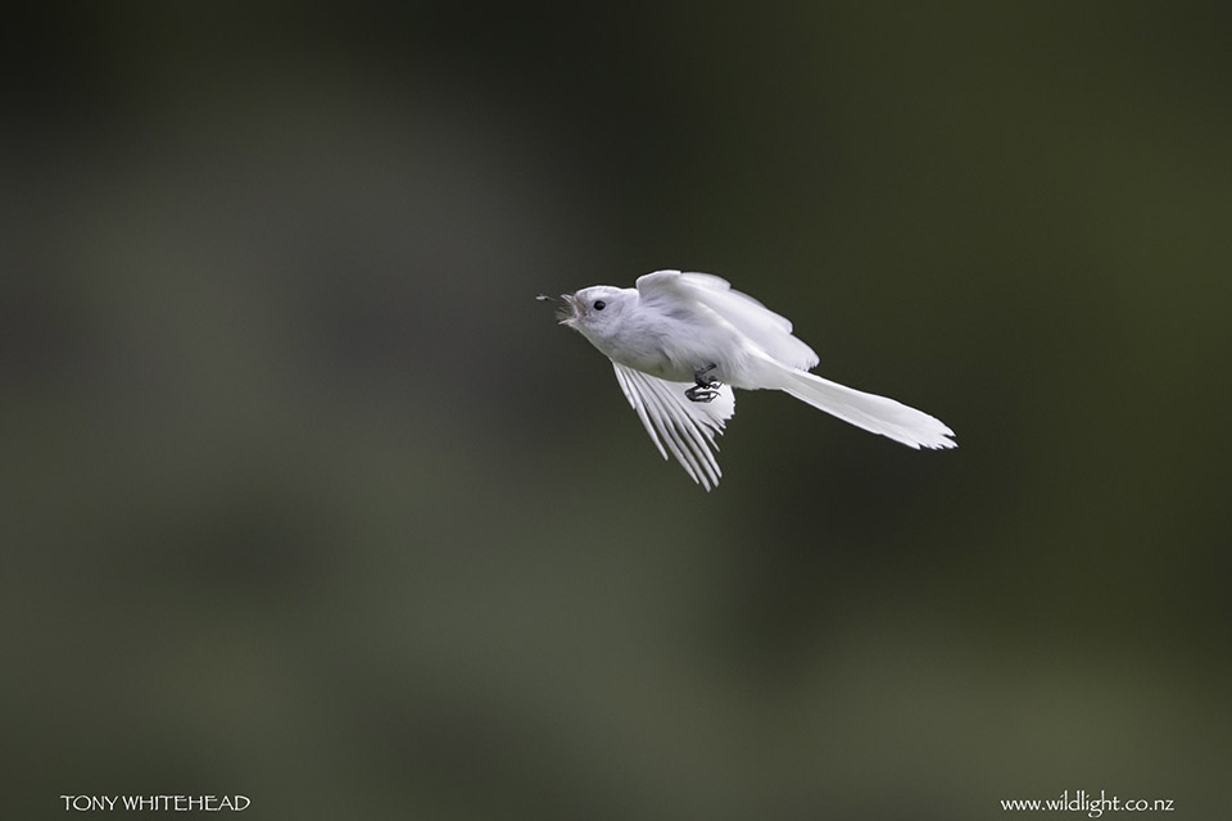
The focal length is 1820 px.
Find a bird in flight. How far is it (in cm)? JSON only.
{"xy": [712, 359], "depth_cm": 63.3}
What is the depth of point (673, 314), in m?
0.63
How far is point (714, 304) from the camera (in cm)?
63.3
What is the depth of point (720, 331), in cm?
63.4
